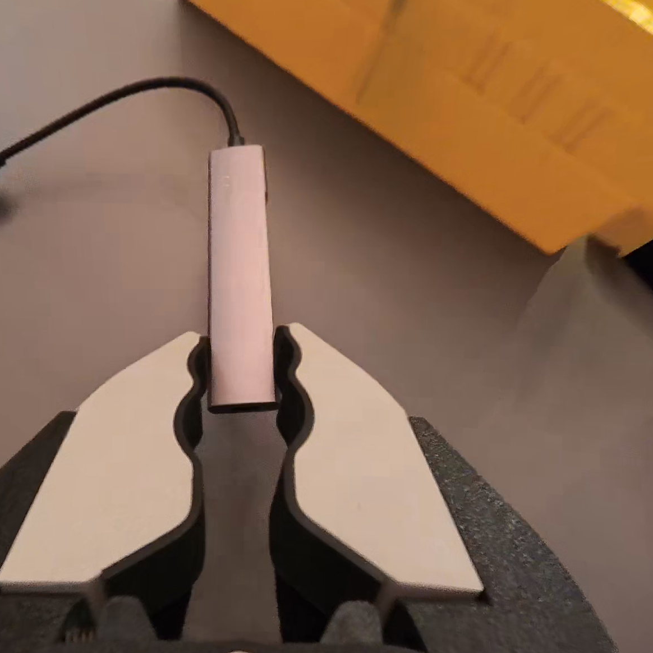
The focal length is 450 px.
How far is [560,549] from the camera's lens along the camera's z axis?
8.17 inches

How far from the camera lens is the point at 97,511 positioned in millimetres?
64

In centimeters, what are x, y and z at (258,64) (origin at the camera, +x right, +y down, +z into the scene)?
(-4.3, -15.0, 27.3)

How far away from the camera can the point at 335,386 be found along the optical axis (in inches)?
4.11

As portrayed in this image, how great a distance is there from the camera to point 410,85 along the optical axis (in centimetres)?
24.1

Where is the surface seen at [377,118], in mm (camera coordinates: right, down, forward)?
(23, -111, 265)

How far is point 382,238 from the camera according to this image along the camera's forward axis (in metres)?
0.249

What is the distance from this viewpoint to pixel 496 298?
254 millimetres

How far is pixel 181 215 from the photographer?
0.218m

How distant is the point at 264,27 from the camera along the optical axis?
0.855ft

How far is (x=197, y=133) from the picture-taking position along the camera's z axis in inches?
9.46
